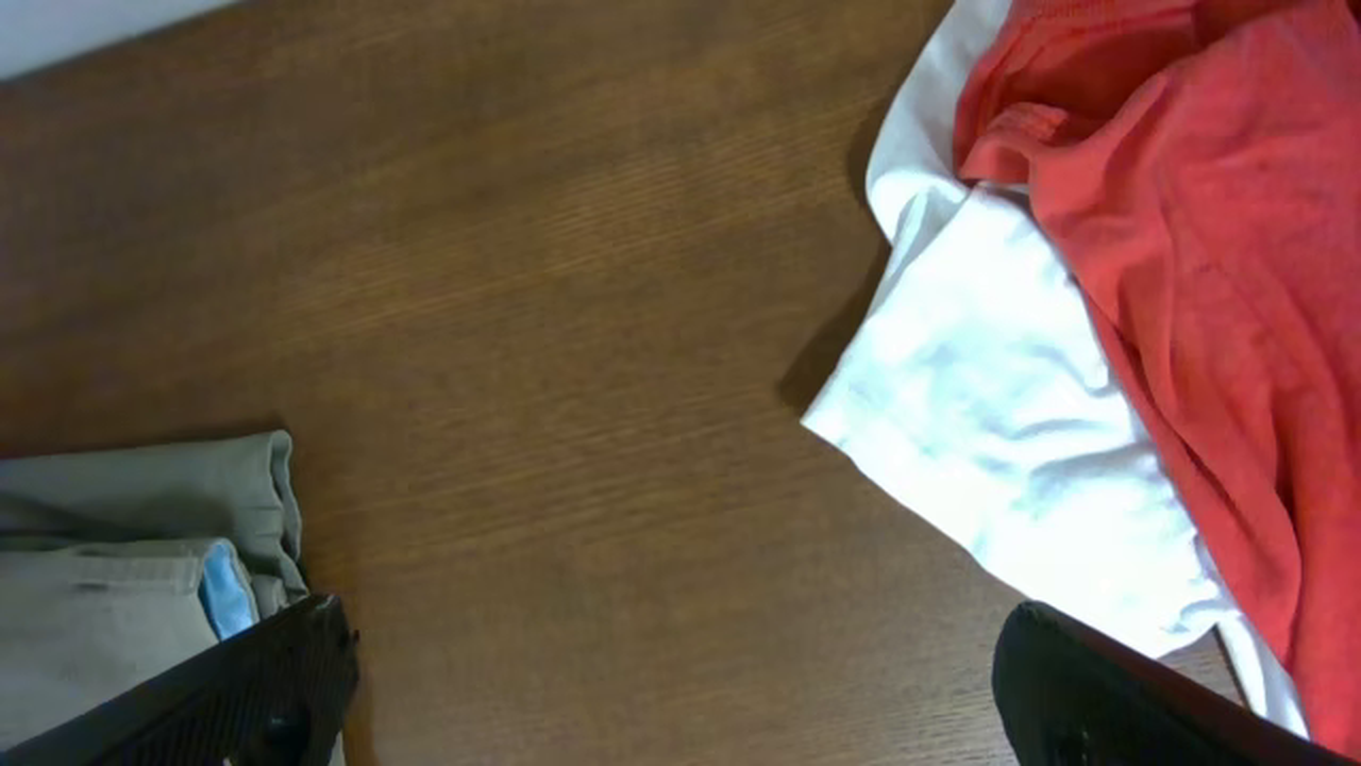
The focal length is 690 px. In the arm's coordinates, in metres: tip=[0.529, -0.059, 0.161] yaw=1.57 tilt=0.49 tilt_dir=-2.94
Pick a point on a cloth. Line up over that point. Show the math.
Cloth: at (1164, 107)
Going straight down, the gripper lands at: (723, 496)
Error right in the picture ≈ 0.134 m
Error up in the picture ≈ 0.123 m
Picture right, in the arm's axes = (cos(yaw), sin(yaw)) = (cos(1.57), sin(1.57)) = (0.001, 1.000)
Picture up, in the arm's axes = (-sin(yaw), cos(yaw)) = (-1.000, 0.001)
Move = error right × picture right + error up × picture up = 0.134 × (0.001, 1.000) + 0.123 × (-1.000, 0.001) = (-0.123, 0.134) m
Goal = tip + move = (0.529, -0.059) + (-0.123, 0.134) = (0.406, 0.075) m
Length of the move = √((-0.123)² + 0.134²) = 0.182 m
Lined up to begin with (within 0.02 m)? 0.182 ≥ 0.02, so no
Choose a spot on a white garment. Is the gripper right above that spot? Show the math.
White garment: at (970, 405)
Going straight down, the gripper lands at: (723, 496)
Error right in the picture ≈ 0.085 m
Error up in the picture ≈ 0.034 m
Picture right, in the arm's axes = (cos(yaw), sin(yaw)) = (cos(1.57), sin(1.57)) = (0.001, 1.000)
Picture up, in the arm's axes = (-sin(yaw), cos(yaw)) = (-1.000, 0.001)
Move = error right × picture right + error up × picture up = 0.085 × (0.001, 1.000) + 0.034 × (-1.000, 0.001) = (-0.034, 0.085) m
Goal = tip + move = (0.529, -0.059) + (-0.034, 0.085) = (0.495, 0.026) m
Length of the move = √((-0.034)² + 0.085²) = 0.092 m
Lined up (within 0.02 m)? 0.092 ≥ 0.02, so no
